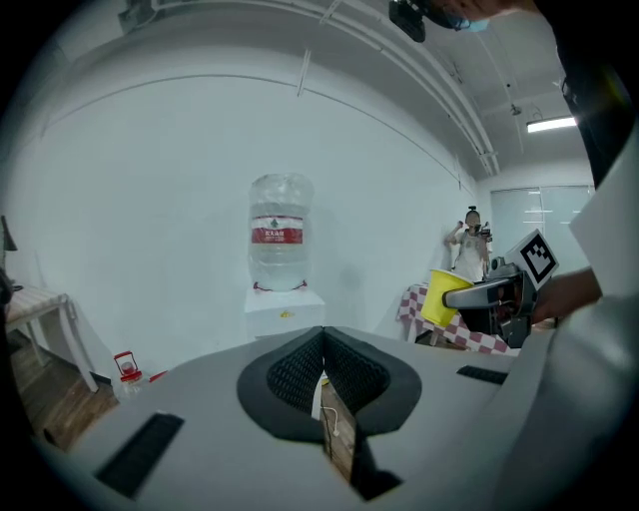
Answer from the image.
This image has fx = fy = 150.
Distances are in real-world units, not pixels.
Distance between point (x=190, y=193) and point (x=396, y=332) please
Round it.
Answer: 173 centimeters.
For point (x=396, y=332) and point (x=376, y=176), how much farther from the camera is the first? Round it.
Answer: 26 centimeters.
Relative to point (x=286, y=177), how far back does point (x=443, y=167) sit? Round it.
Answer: 93 centimeters.
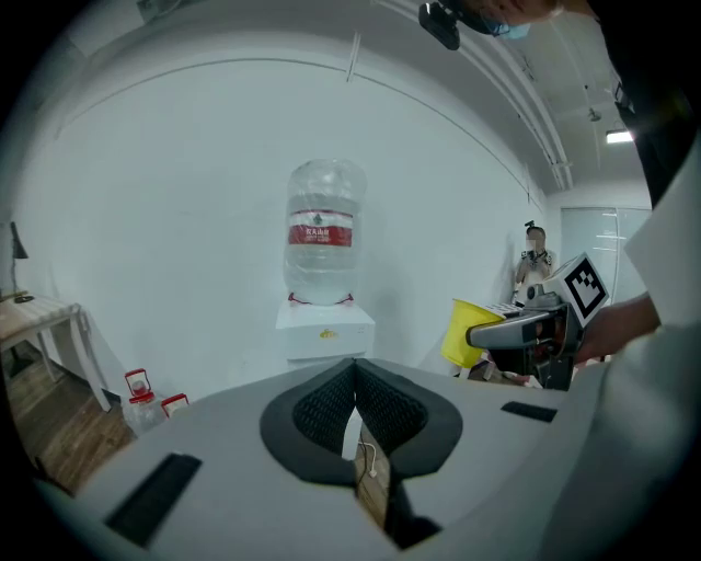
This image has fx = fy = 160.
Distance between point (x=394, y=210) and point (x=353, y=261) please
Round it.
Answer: 41 centimeters.
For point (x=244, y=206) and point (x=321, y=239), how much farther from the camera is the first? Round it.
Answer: 10 centimeters.
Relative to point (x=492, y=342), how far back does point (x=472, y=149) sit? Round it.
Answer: 75 centimeters.
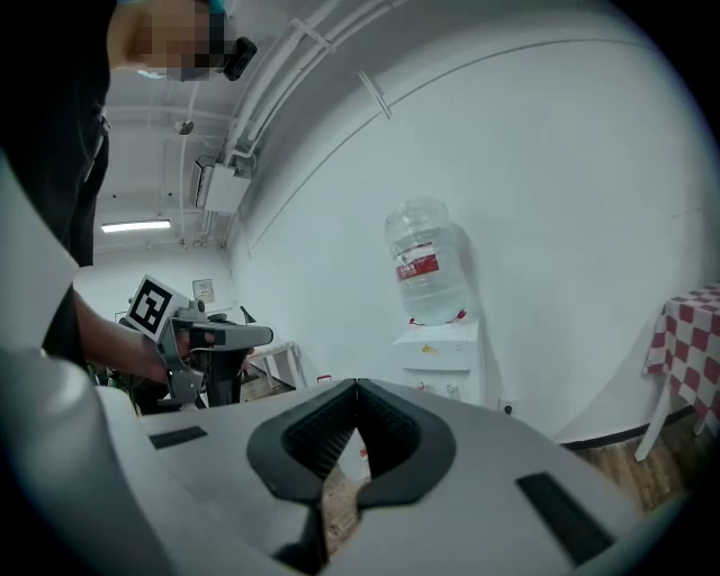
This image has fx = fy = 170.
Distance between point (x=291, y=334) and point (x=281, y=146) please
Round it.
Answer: 198 centimeters.
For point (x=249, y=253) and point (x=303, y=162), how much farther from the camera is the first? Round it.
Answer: 91 centimeters.
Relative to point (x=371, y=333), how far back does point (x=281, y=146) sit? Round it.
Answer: 39 centimeters.
